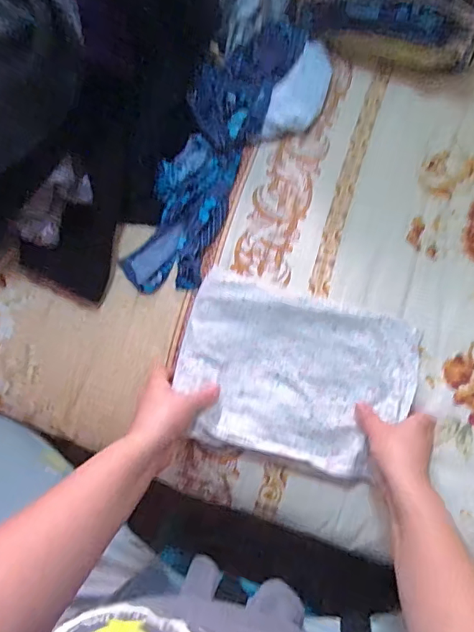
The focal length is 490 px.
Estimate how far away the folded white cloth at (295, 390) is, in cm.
54.2
